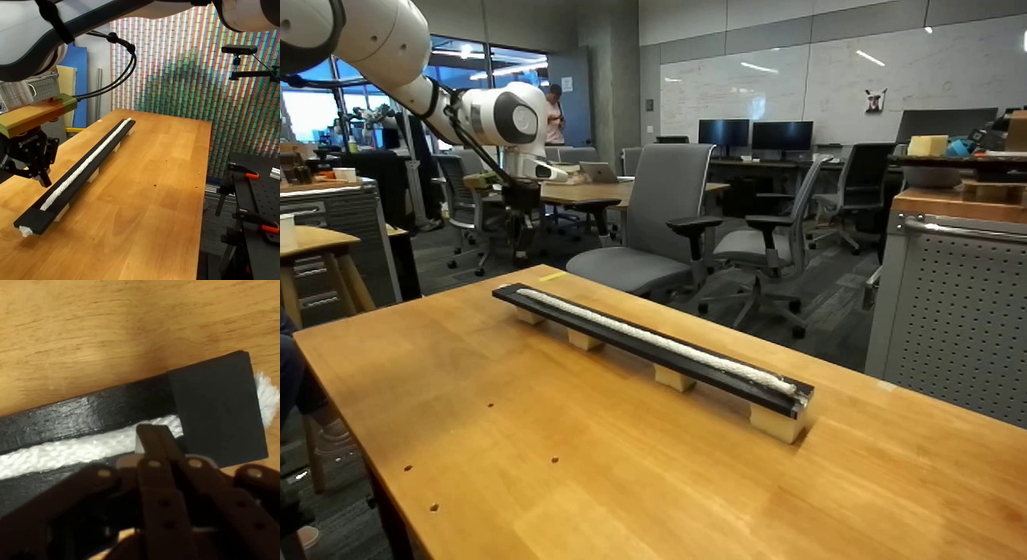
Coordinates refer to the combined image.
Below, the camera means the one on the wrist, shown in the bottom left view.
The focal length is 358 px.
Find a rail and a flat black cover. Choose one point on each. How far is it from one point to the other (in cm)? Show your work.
Rail: at (70, 415), depth ≈ 23.5 cm
Flat black cover: at (218, 410), depth ≈ 22.5 cm
Difference in the image plane ≈ 9.4 cm
Depth difference = 23.5 − 22.5 = 1.0 cm
Straight-line distance = √(difference in the image plane² + depth difference²) = √(9.4² + 1.0²) = 9.5 cm
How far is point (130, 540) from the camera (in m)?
0.093
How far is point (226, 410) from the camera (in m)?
0.225
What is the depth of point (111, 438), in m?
0.229
